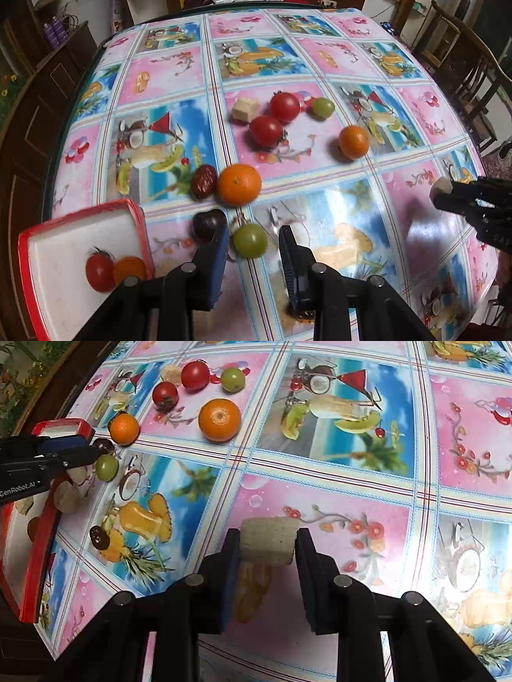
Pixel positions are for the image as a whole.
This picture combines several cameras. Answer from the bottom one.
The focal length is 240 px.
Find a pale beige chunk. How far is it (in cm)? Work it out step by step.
Position in the image: (268, 541)
Edges: (239, 541), (295, 541)
Apparent size = 295 − 239 = 56 px
Real size ≈ 2.6 cm
Depth = focal length × real size ÷ apparent size = 240 × 2.6 ÷ 56 = 11.1 cm
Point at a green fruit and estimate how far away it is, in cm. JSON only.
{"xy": [106, 467], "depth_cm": 20.4}
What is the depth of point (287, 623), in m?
0.128
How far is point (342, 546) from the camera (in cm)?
14.1
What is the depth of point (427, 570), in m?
0.119
